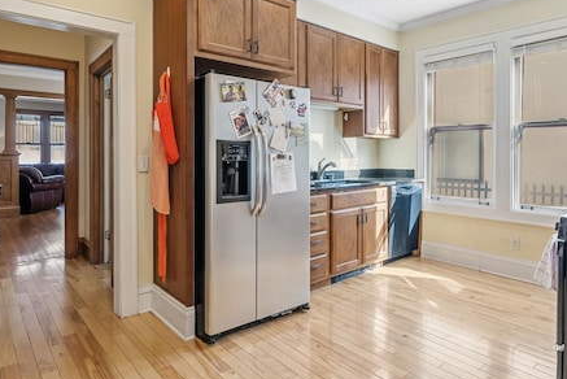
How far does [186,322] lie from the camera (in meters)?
2.60

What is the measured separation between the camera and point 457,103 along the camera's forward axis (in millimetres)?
4185

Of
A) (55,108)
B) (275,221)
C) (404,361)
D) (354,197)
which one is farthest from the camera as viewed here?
(55,108)

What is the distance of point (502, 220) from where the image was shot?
12.6 feet

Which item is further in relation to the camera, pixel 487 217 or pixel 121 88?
pixel 487 217

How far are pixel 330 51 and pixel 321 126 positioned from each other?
845 millimetres

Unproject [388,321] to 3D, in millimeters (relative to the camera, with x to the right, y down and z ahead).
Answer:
(751, 928, 2867)

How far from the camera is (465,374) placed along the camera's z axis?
2223mm

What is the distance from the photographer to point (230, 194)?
257cm

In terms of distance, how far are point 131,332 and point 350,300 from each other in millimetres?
1673

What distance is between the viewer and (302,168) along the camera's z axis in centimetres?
291

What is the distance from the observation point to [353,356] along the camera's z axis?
2.40 metres

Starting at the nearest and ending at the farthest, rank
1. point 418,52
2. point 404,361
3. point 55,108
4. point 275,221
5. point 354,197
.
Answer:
point 404,361, point 275,221, point 354,197, point 418,52, point 55,108

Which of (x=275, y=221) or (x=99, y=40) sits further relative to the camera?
(x=99, y=40)

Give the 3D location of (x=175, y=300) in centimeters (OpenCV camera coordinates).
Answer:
(-73, 74, 271)

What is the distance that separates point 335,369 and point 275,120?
5.23ft

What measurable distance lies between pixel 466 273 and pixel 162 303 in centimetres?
290

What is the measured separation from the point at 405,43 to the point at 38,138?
9.40 m

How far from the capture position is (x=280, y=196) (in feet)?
9.16

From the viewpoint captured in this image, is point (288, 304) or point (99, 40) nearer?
point (288, 304)

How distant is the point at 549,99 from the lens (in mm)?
3526

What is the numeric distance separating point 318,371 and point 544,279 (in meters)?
1.27

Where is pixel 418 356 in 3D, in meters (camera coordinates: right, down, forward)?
(0.80, 0.98, 2.40)
